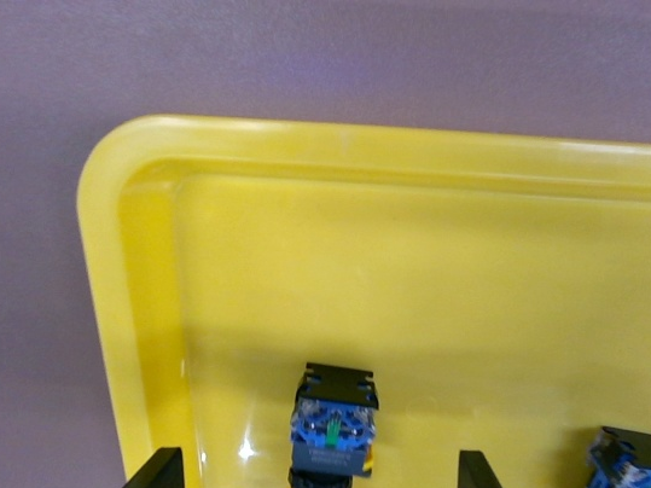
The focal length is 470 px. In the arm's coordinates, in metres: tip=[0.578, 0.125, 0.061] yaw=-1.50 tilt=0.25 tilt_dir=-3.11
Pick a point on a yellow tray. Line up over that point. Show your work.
Yellow tray: at (535, 292)
Where the gripper would land: (331, 405)
Error right in the image: about 0.090 m
Error up in the image: about 0.040 m
Image right, in the arm's axes = (cos(yaw), sin(yaw)) = (cos(-1.50), sin(-1.50)) = (0.071, -0.997)
Image up, in the arm's axes = (-sin(yaw), cos(yaw)) = (0.997, 0.071)
Move = error right * image right + error up * image up = 0.090 * (0.071, -0.997) + 0.040 * (0.997, 0.071) = (0.046, -0.087) m
Target = tip + move = (0.578, 0.125) + (0.046, -0.087) = (0.624, 0.038) m
Length of the move = sqrt(0.046^2 + (-0.087)^2) = 0.098 m
Lined up before moving (within 0.02 m)? 0.098 >= 0.02, so no
